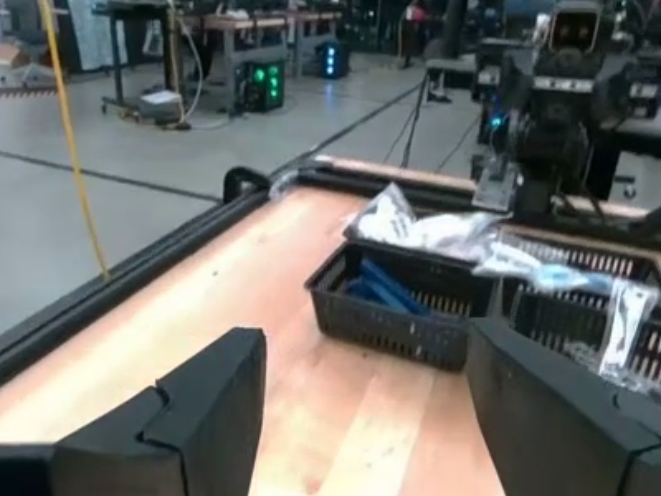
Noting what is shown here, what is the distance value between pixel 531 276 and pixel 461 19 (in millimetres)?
1077

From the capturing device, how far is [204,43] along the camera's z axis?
189.87 inches

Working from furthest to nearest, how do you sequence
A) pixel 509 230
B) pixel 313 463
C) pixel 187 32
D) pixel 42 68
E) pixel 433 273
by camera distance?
pixel 42 68 → pixel 187 32 → pixel 509 230 → pixel 433 273 → pixel 313 463

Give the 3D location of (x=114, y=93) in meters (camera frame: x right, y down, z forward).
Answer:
(-2.057, -1.472, 5.008)

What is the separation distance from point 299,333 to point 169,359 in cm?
11.8

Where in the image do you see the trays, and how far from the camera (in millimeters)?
(413, 319), 432 millimeters

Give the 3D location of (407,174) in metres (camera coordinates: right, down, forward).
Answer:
(0.128, -0.123, 0.901)

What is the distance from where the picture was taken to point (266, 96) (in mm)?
5058

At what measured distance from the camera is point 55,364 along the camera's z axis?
1.403 feet

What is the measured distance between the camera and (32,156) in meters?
3.568

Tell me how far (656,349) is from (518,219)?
13.18 inches

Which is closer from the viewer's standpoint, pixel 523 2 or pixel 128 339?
pixel 128 339

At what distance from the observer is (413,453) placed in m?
0.373

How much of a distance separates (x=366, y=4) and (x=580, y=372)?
20.705 feet

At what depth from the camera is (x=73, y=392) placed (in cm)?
40.0

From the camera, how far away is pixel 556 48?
1.843 feet

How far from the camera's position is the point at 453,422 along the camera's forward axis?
402 mm

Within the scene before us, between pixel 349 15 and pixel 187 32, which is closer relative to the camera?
pixel 187 32
